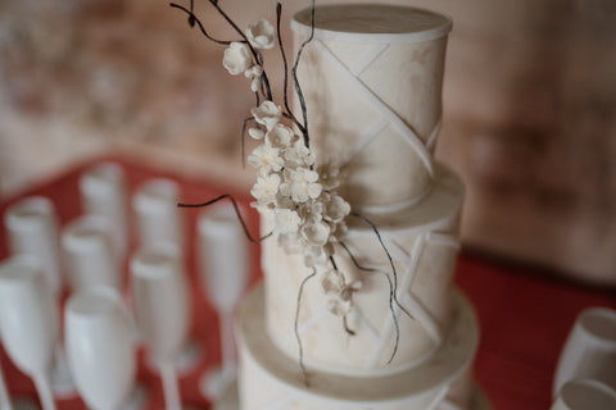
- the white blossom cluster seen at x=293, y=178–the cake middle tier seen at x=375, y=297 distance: 13.0 cm
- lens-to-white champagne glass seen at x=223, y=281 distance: 89.6 cm
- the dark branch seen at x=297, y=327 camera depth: 65.8 cm
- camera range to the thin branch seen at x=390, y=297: 61.4 cm
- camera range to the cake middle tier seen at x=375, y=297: 64.0 cm
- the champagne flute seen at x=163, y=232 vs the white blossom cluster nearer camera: the white blossom cluster
